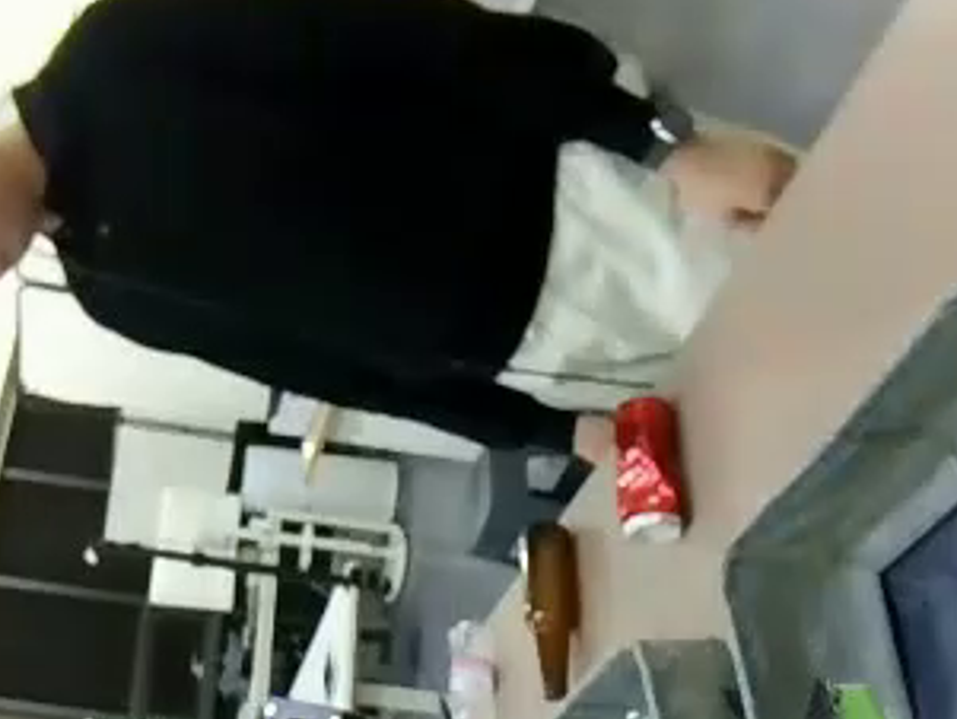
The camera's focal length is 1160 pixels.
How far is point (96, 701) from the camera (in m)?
5.908
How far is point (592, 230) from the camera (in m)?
1.046
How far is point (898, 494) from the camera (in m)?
0.639
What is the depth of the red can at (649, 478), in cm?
103.1
